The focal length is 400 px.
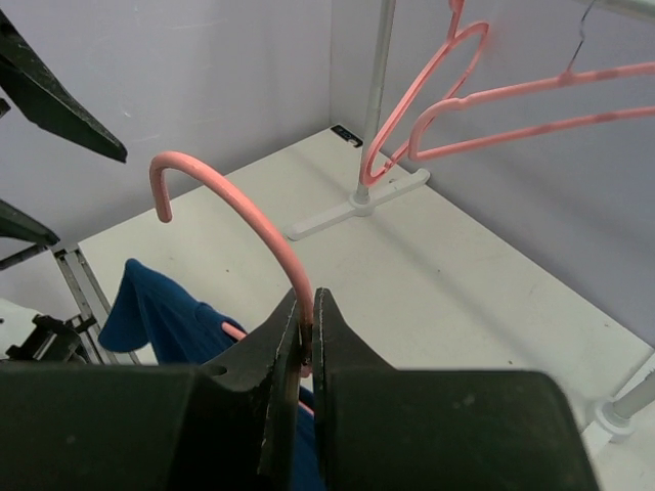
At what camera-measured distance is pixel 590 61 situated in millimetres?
566

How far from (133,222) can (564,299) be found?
34.56 inches

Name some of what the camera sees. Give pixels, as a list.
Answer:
- hanger [237,199]

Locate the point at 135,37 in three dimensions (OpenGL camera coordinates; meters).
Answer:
(-0.329, 0.367, -0.679)

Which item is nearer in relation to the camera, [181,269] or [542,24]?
[542,24]

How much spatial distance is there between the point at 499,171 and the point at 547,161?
0.320 feet

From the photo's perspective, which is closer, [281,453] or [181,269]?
[281,453]

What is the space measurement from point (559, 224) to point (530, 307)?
0.161 meters

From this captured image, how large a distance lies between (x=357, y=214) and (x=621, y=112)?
1.591 feet

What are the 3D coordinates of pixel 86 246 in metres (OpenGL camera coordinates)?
(-0.491, 0.011, -0.809)

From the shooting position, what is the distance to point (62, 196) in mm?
770

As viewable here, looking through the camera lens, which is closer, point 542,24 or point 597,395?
point 542,24

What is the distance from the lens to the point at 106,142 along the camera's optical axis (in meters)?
0.236

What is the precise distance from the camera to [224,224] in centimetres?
85.3

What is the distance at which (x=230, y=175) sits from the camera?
95.7cm

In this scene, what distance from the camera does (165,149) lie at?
84.7 centimetres

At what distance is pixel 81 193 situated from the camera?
31.08 inches

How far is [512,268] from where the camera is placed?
789 mm
